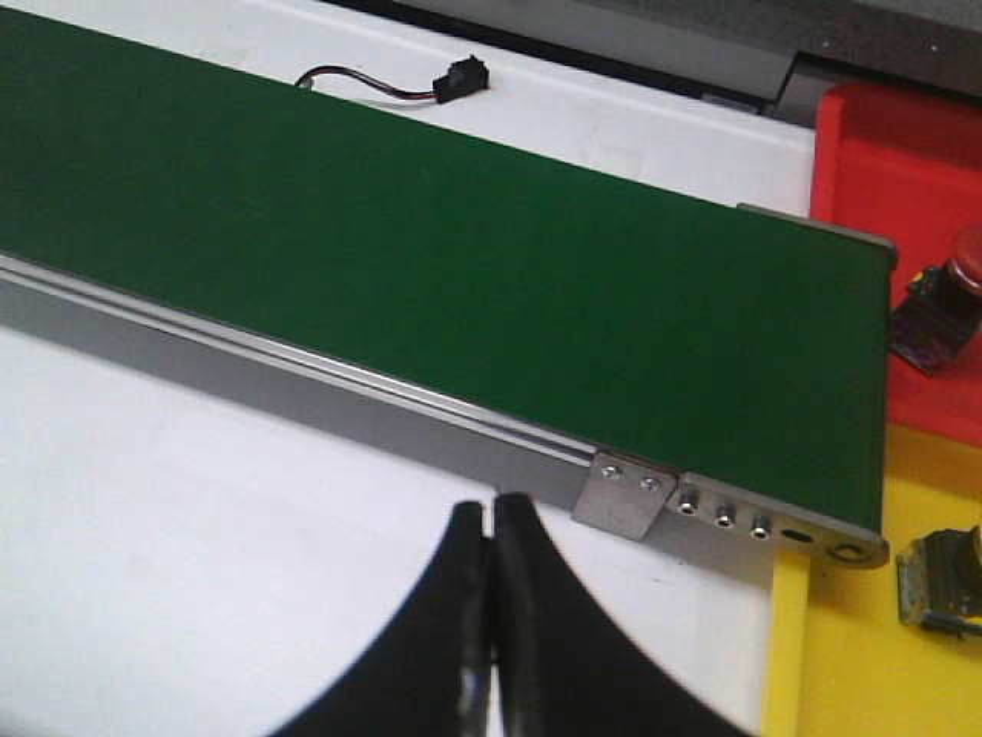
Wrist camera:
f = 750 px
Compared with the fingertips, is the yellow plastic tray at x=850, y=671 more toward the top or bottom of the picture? Bottom
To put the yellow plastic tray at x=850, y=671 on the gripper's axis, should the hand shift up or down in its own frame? Down
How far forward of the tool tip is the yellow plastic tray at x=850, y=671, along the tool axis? 6.1 in
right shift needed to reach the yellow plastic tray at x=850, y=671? Yes
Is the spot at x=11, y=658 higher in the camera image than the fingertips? No
